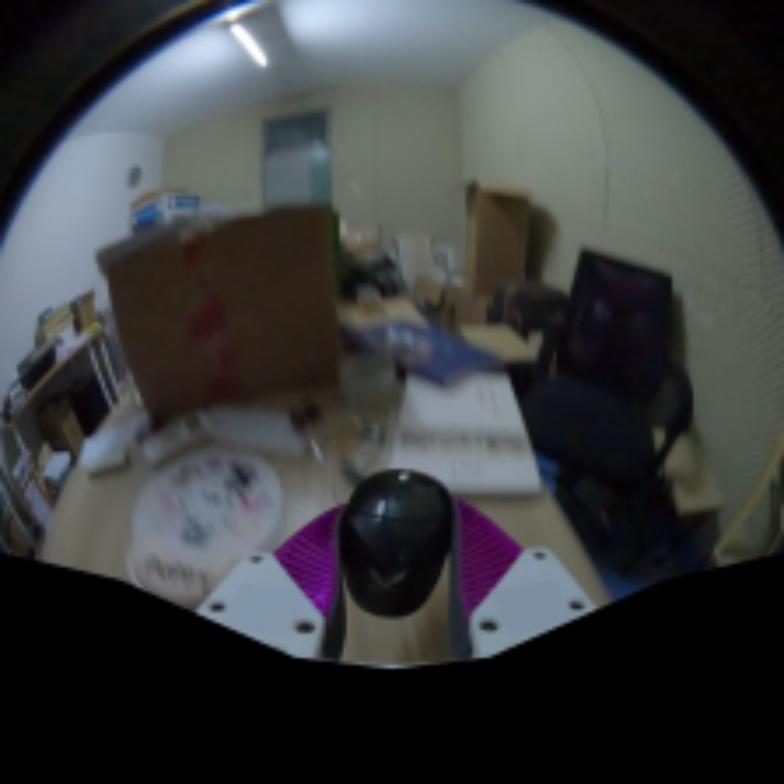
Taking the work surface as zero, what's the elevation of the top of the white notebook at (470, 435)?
Its top is 1.7 cm up.

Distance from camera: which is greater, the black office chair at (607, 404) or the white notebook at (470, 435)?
That would be the black office chair.

